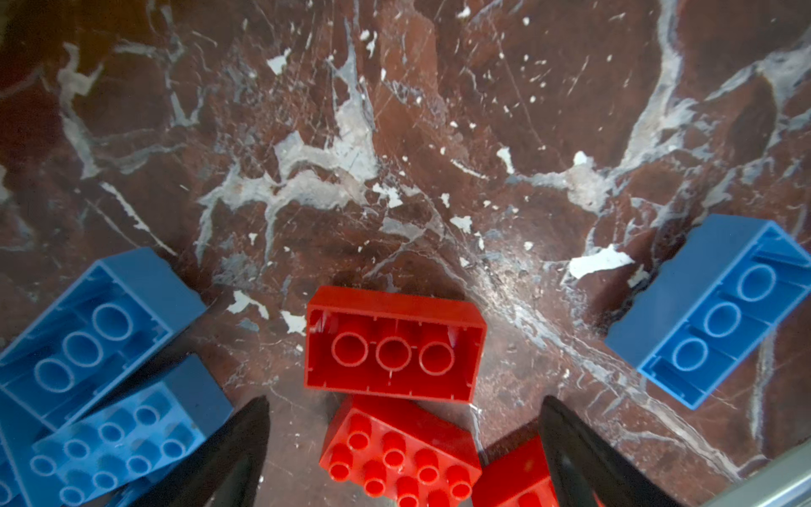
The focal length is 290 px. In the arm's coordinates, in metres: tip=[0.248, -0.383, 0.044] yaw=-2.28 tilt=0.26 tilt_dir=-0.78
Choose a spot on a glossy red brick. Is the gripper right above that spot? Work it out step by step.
Glossy red brick: at (399, 452)
Where the gripper would land: (400, 388)
Error right in the picture ≈ 0.000 m
Error up in the picture ≈ -0.026 m
Picture right, in the arm's axes = (cos(yaw), sin(yaw)) = (cos(-2.28), sin(-2.28)) = (-0.651, -0.759)
Picture up, in the arm's axes = (-sin(yaw), cos(yaw)) = (0.759, -0.651)
Move = error right × picture right + error up × picture up = 0.000 × (-0.651, -0.759) + (-0.026) × (0.759, -0.651) = (-0.020, 0.017) m
Target = tip + move = (0.248, -0.383) + (-0.020, 0.017) = (0.228, -0.366) m
Length of the move = √((-0.020)² + 0.017²) = 0.026 m
Lined up (within 0.02 m)? 0.026 ≥ 0.02, so no
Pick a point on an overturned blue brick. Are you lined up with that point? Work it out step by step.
Overturned blue brick: at (719, 312)
Where the gripper would land: (400, 388)
Error right in the picture ≈ 0.121 m
Error up in the picture ≈ 0.026 m
Picture right, in the arm's axes = (cos(yaw), sin(yaw)) = (cos(-2.28), sin(-2.28)) = (-0.651, -0.759)
Picture up, in the arm's axes = (-sin(yaw), cos(yaw)) = (0.759, -0.651)
Move = error right × picture right + error up × picture up = 0.121 × (-0.651, -0.759) + 0.026 × (0.759, -0.651) = (-0.059, -0.109) m
Target = tip + move = (0.248, -0.383) + (-0.059, -0.109) = (0.189, -0.492) m
Length of the move = √((-0.059)² + (-0.109)²) = 0.124 m
Lined up (within 0.02 m)? 0.124 ≥ 0.02, so no
